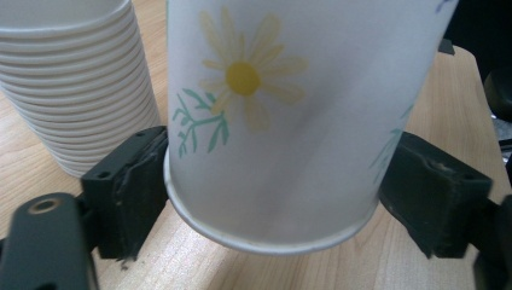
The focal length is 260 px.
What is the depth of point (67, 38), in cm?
10.7
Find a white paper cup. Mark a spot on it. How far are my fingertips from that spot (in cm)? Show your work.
Where the fingertips would meet: at (279, 149), depth: about 11.2 cm
White paper cup: at (297, 75), depth: about 5.2 cm
Forward = object depth - fingertip depth = 5.2 - 11.2 = -6.0 cm
Right of the fingertips: about -0.2 cm
Down from the fingertips: about -1.6 cm
Total distance = sqrt(forward^2 + right^2 + down^2) = sqrt((-6.0)^2 + (-0.2)^2 + (-1.6)^2) = 6.2 cm
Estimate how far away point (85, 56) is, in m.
0.12
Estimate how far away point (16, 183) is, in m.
0.16
